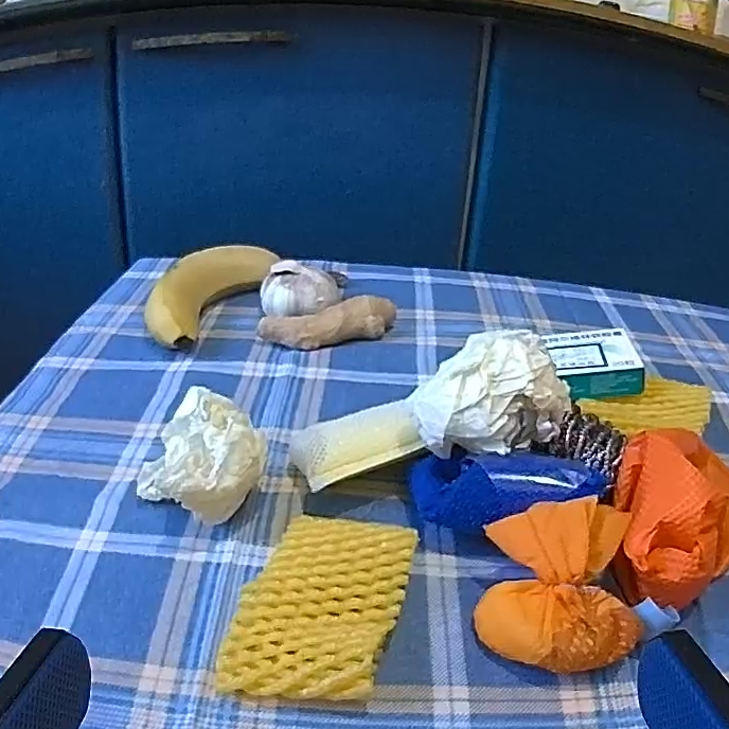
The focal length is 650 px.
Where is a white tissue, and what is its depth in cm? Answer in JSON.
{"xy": [211, 464], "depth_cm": 25.9}
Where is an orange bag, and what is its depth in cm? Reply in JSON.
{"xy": [552, 622], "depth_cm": 22.4}
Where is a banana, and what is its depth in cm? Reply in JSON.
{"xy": [211, 273], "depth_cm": 45.4}
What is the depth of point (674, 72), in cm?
63.7
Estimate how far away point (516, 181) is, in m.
0.692
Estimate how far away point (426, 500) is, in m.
0.279
